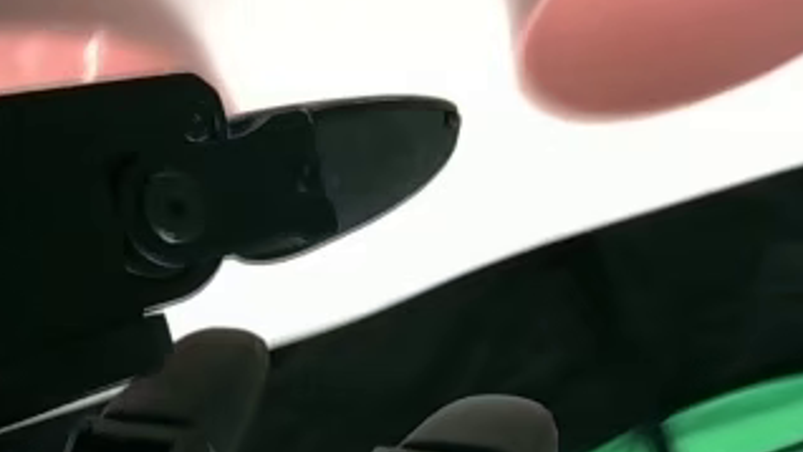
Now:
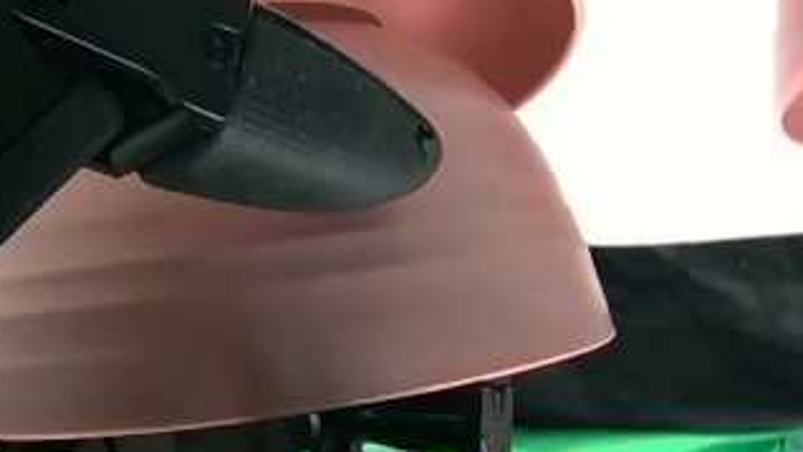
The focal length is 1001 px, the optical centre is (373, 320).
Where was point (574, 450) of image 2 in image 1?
out of view
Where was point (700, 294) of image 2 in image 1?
out of view
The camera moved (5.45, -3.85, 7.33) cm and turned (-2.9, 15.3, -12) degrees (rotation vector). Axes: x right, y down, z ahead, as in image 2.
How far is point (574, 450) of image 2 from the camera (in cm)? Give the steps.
Match in image 1: out of view, so can't triangulate
Estimated depth ≈ 80.0 cm
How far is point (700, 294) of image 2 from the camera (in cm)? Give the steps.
Match in image 1: out of view, so can't triangulate
Estimated depth ≈ 80.2 cm
